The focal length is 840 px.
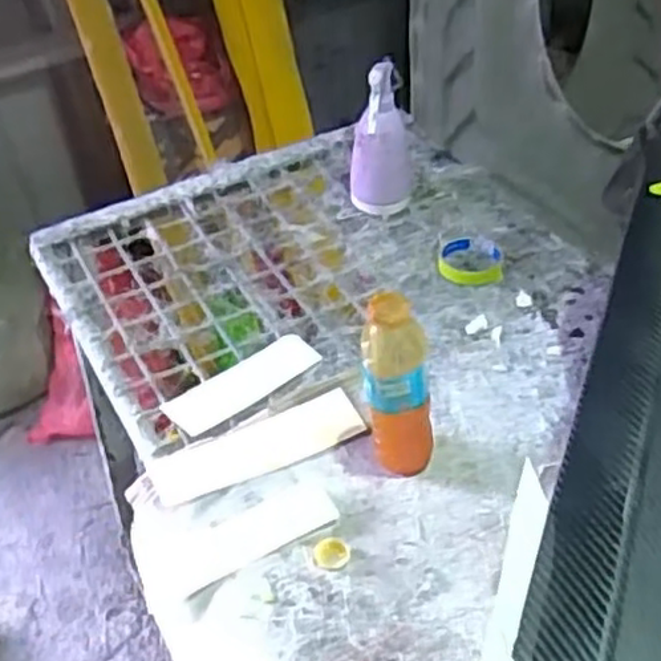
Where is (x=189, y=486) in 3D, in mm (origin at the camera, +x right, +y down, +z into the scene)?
(-144, 162, 857)

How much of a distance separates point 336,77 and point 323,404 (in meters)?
1.303

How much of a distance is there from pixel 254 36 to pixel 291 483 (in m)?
1.414

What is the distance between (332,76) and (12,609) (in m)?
1.363

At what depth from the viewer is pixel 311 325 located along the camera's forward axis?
1049 mm

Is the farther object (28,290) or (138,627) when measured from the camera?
(28,290)

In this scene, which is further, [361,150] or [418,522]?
[361,150]

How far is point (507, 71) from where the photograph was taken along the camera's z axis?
1.993 m

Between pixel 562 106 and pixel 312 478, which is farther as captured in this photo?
pixel 562 106

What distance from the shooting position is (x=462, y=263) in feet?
3.635

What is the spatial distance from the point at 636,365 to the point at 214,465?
50.3cm

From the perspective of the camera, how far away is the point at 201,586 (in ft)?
2.566

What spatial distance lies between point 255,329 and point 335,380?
158 millimetres

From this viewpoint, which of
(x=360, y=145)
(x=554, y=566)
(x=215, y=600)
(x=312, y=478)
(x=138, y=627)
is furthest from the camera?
(x=138, y=627)

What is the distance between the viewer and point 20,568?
173.5cm

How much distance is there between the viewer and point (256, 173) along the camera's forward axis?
1293 mm

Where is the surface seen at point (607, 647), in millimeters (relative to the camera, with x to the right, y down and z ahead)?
(128, 146, 368)

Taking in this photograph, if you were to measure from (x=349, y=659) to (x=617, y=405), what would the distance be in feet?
1.210

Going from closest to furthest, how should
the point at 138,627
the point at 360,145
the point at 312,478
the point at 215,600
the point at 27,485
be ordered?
1. the point at 215,600
2. the point at 312,478
3. the point at 360,145
4. the point at 138,627
5. the point at 27,485

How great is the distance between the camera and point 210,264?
115.9 centimetres

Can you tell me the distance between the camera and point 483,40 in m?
1.954

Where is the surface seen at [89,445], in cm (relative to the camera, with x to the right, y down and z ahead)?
(-55.9, 27.3, 196.9)

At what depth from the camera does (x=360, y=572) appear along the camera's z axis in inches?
30.25
